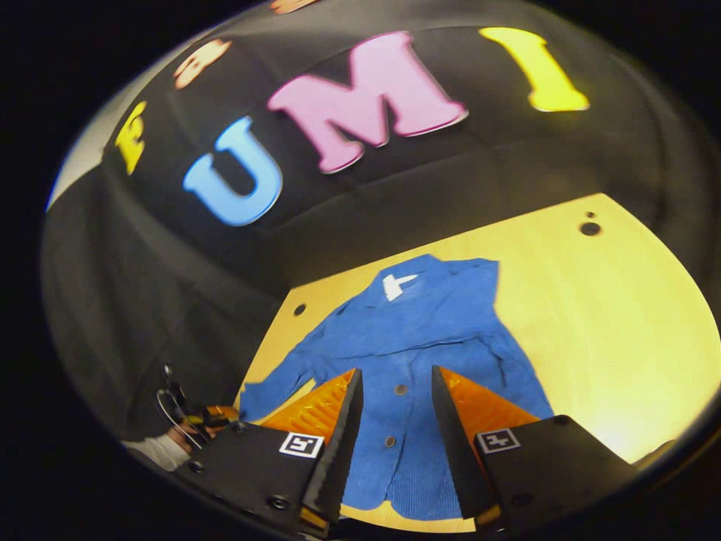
Input: depth of the blue buttoned cardigan at (410, 339)
In cm, please.
Output: ~41.6 cm
Input: Estimate the depth separation of the surface at (217, 312) relative to the surface at (550, 173). In cm, please.
Output: ~49.7 cm
Input: Guess how far the surface at (338, 261) is from the lens. In cm, please.
Output: ~78.5 cm
Input: Depth of the surface at (321, 148) from the viewer, in cm?
Output: ~49.4 cm
Input: depth of the surface at (393, 144)
In cm, please.
Output: ~45.9 cm
Input: How much distance separates the camera from the surface at (371, 367), in cm?
Output: ~41.7 cm
